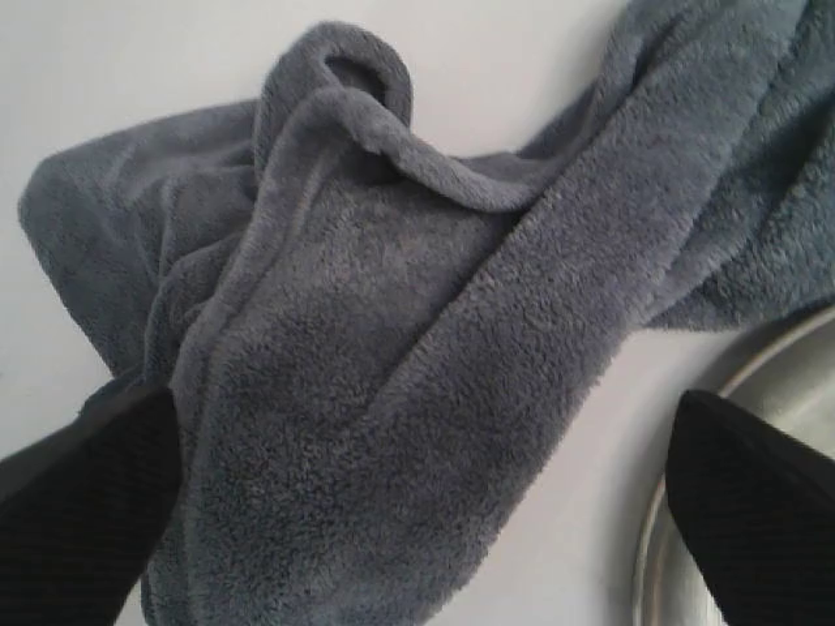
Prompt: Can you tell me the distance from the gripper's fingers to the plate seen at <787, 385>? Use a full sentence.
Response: The distance from the fingertips to the plate seen at <787, 385> is 16.0 centimeters.

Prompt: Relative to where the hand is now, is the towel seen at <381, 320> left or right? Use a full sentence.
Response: To center on the towel seen at <381, 320>, the arm must translate left.

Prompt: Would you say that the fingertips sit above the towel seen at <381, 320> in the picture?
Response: No.

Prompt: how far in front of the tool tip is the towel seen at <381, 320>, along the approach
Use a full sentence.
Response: In the pointing direction, the distance still to close between the jaws and the towel seen at <381, 320> is 10.2 centimeters.

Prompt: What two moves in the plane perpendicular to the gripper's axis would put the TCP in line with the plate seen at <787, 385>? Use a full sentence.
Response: Aligning the claw with the plate seen at <787, 385> in the gripper's own frame takes 12.6 centimeters right and 3.5 centimeters down.

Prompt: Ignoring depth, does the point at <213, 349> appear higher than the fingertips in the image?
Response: Yes.

